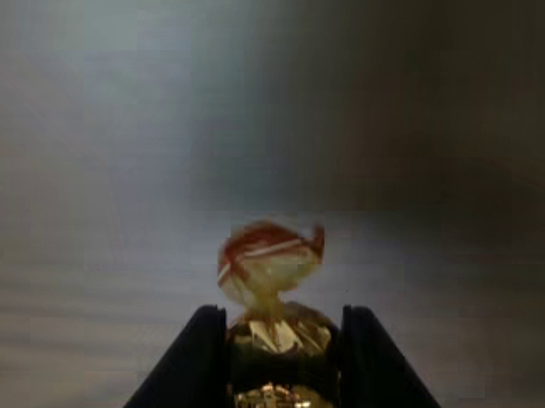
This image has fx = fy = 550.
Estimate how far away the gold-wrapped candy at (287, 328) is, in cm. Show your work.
Real size ≈ 1.7 cm
Edge pixels: (227, 334), (334, 325)
Size in the image = √((334 - 227)² + (334 - 325)²) = 107 px
Depth = focal length · real size / size in the image = 550 · 1.7 / 107 = 8.7 cm
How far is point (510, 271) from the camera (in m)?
0.158
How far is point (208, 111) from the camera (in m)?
0.151
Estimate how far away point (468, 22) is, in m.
0.143
